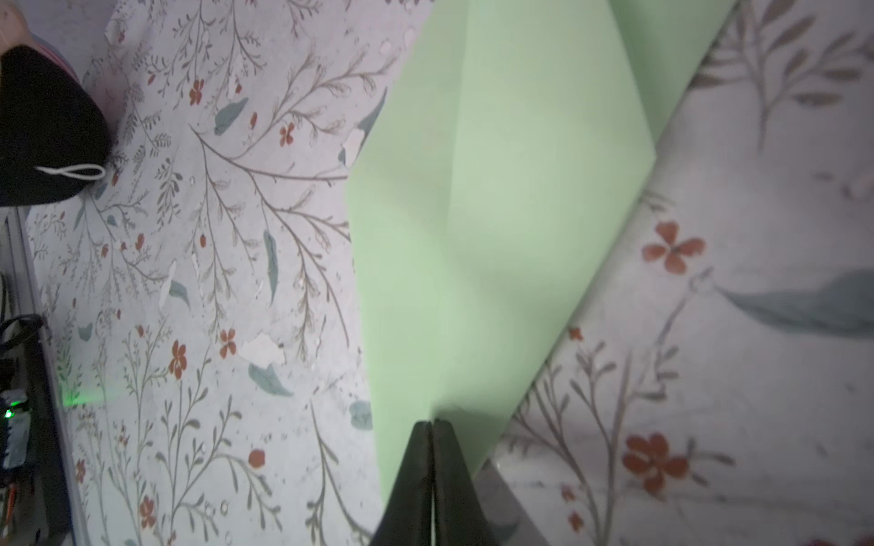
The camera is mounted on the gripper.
Find the depth of the paper plane located at (496, 212). (Unit: centimetres) Digits only.
9.5

Is the paper plane located at (496, 212) rightward of where the gripper currently is? Answer yes or no.
Yes

